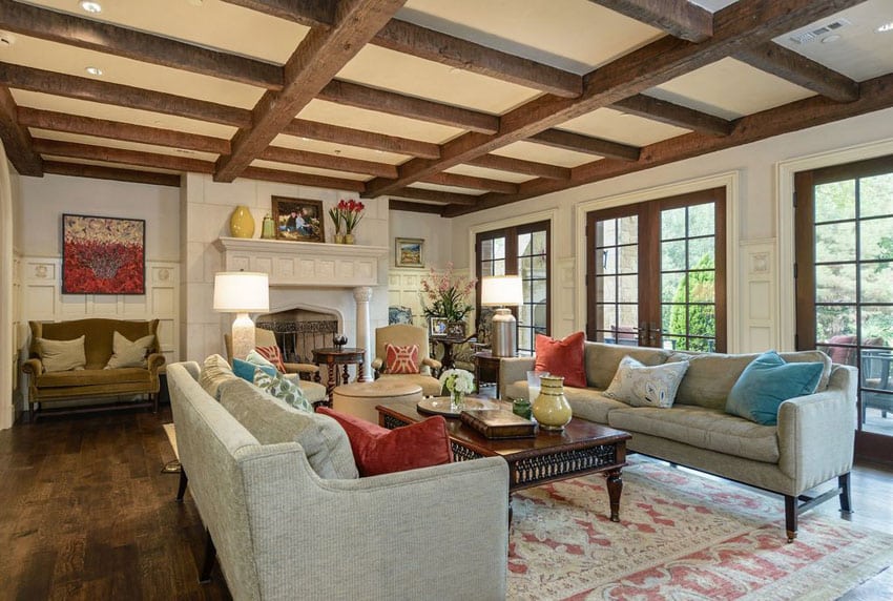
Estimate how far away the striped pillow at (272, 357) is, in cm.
496.1
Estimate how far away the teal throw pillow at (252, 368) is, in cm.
273.8
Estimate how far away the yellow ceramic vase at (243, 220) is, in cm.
584.0
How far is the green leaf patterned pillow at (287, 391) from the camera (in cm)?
234.9
